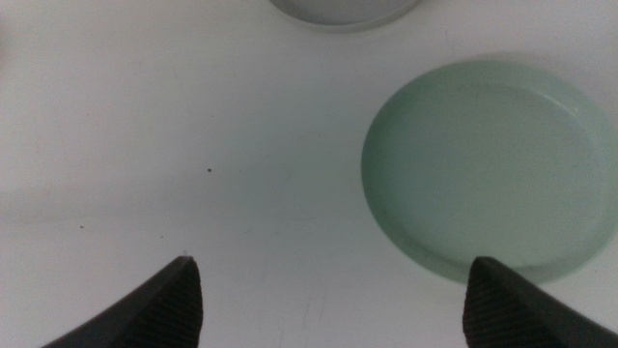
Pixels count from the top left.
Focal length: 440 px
How far must I push the gripper forward so the fingertips line up with the mint bowl located at column 492, row 165, in centimetres? Answer in a sentence.
To be level with the mint bowl located at column 492, row 165, the gripper must still advance 22.3 cm.
Based on this wrist cam shot, is the mint bowl located at column 492, row 165 left of where the TCP is now? Answer yes or no.
No.
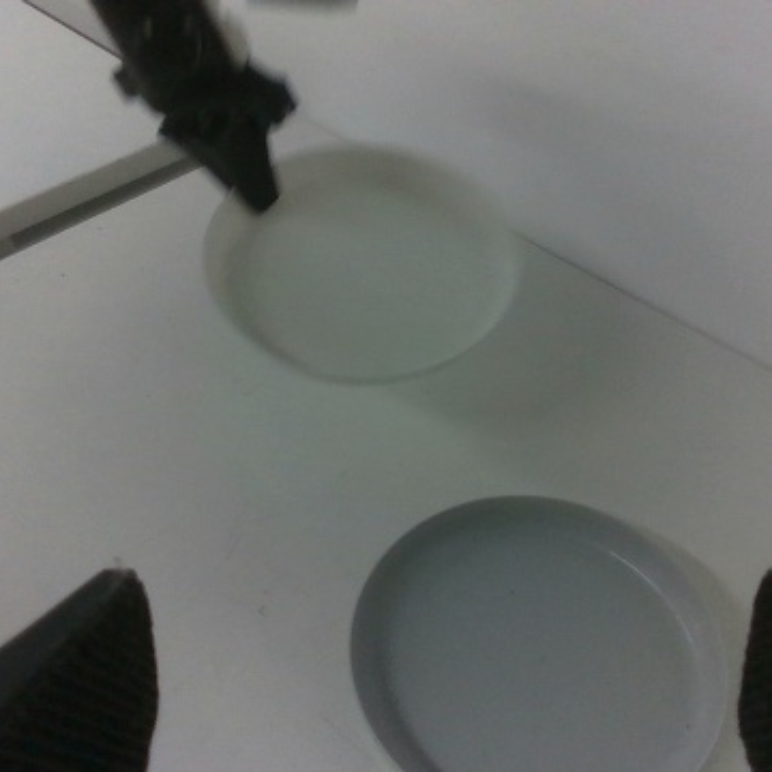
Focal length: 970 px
How far must I push the gripper forward so the fingertips line up with the grey bowl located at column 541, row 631, in centimetres? Answer in a sentence.
To be level with the grey bowl, the gripper must still advance 33.1 cm.
Based on this wrist cam shot, is the grey bowl left of where the TCP is now? Answer yes or no.
No.
